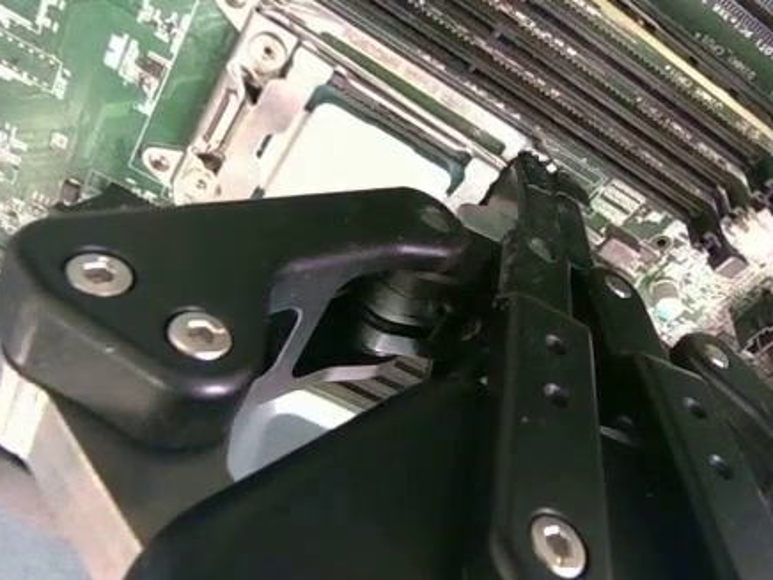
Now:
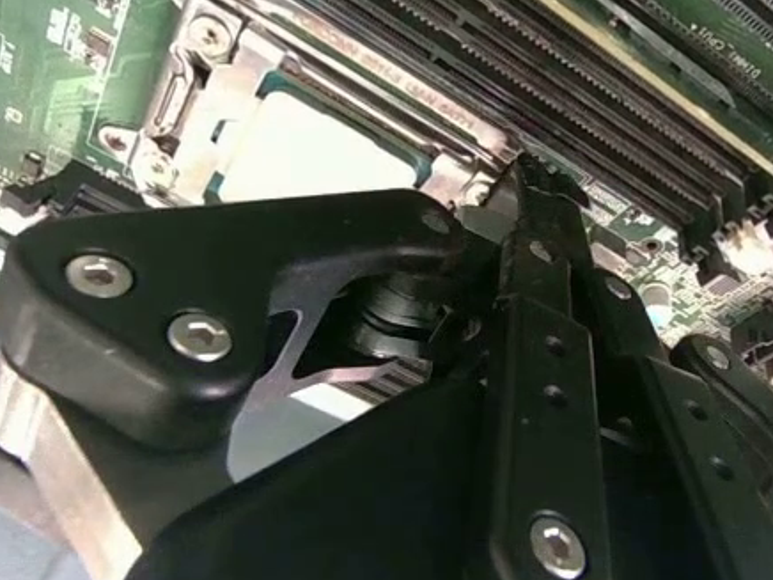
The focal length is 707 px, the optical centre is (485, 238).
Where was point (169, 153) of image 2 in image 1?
[213, 170]
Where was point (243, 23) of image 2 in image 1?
[298, 41]
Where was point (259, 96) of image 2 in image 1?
[307, 109]
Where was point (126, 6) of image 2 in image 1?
[185, 30]
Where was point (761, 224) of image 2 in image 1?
[764, 208]
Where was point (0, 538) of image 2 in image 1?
[40, 555]
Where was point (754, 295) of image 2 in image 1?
[754, 286]
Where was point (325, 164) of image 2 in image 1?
[365, 172]
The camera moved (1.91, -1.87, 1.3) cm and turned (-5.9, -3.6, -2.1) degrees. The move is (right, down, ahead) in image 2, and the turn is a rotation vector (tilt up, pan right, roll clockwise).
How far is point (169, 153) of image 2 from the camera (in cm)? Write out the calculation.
Same point in image 1: (213, 170)
Lens distortion: small
Corrected for the turn = (213, 170) rotated by (5.9, 3.6, 2.1) degrees = (263, 89)
Disparity in x = 263 - 169 = 94 px
Pixels from centre = 263 - 485 = -222 px
Depth = (focal length * move right - pixels from centre * move ahead) / disparity = (707 * 1.91 - (-222) * 1.3) / 94 = (1350.37 - (-288.6)) / 94 = 1638.97 / 94 = 17.4 cm
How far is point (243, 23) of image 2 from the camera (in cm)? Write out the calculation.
Same point in image 1: (298, 41)
Lens distortion: small
Corrected for the turn = (298, 41) rotated by (5.9, 3.6, 2.1) degrees = (348, -43)
Disparity in x = 348 - 243 = 105 px
Pixels from centre = 348 - 485 = -137 px
Depth = (focal length * move right - pixels from centre * move ahead) / disparity = (707 * 1.91 - (-137) * 1.3) / 105 = (1350.37 - (-178.1)) / 105 = 1528.47 / 105 = 14.6 cm
